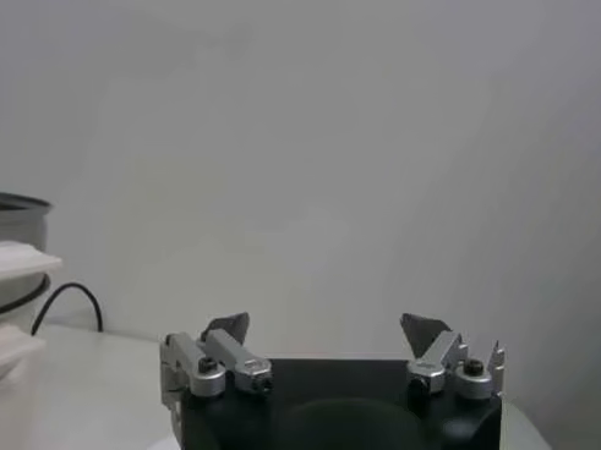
[INFO] depth at point (x=103, y=273): 26.2 in
[INFO] estimated depth of point (x=369, y=239): 23.7 in
[INFO] point (x=47, y=154) vs point (x=17, y=296) nearer: point (x=17, y=296)
[INFO] distance camera to point (x=539, y=351): 22.9 in
[INFO] depth reading for point (x=88, y=44): 25.1 in
